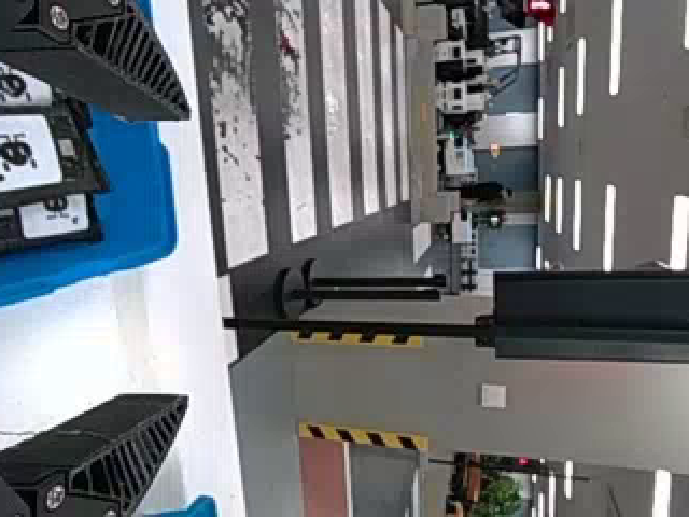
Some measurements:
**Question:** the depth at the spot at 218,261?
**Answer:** 2.08 m or so.

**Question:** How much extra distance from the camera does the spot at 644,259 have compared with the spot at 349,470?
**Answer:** Just about 0.84 m.

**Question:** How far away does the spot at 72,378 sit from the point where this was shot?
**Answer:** That's 0.49 m.

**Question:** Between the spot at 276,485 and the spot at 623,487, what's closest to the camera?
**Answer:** the spot at 276,485

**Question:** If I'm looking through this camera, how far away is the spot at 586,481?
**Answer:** Estimated at 6.46 m.

